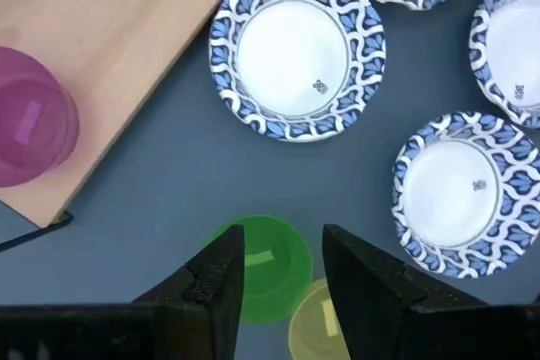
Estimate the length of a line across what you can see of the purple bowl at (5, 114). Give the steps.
True size ≈ 12.0 cm
Edges: (5, 47), (5, 187)
Size in pixels = 187 - 47 = 140 px
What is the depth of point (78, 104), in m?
0.326
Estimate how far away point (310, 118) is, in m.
0.372
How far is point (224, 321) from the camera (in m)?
0.071
